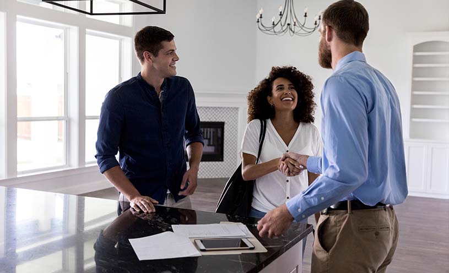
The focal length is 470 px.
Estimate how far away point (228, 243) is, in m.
1.528
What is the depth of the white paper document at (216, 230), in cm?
167.3
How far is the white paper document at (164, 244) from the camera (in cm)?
148.8
